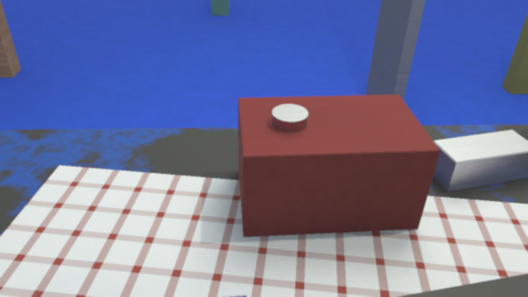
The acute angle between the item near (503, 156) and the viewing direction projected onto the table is 74°.
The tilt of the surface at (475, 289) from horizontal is 0°.
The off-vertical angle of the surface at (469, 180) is 0°.
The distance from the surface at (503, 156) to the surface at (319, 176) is 5 inches.
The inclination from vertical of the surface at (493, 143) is 90°.
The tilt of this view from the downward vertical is 56°.
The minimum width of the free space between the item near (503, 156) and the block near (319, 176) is 1 inch.
